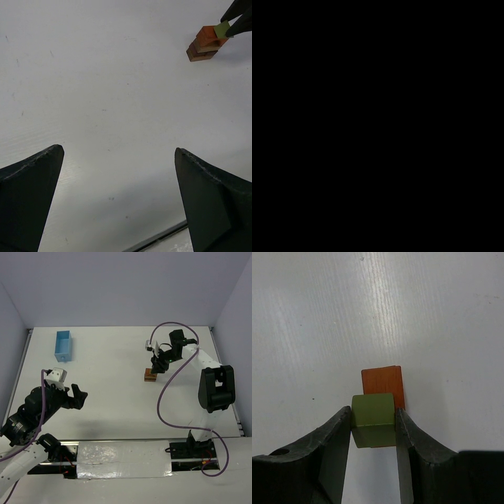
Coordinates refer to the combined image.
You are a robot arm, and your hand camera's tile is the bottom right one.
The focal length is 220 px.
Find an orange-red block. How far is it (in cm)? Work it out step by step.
Position in the image: (383, 386)
Endpoints: (362, 391), (403, 386)
Size in the image = sqrt((403 - 362)**2 + (391 - 386)**2) = 41 px
Real size ~ 3.0 cm
Depth = focal length * real size / size in the image = 220 * 3.0 / 41 = 16.1 cm
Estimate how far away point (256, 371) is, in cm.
24.8
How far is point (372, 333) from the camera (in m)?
0.234
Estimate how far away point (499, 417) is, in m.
0.229
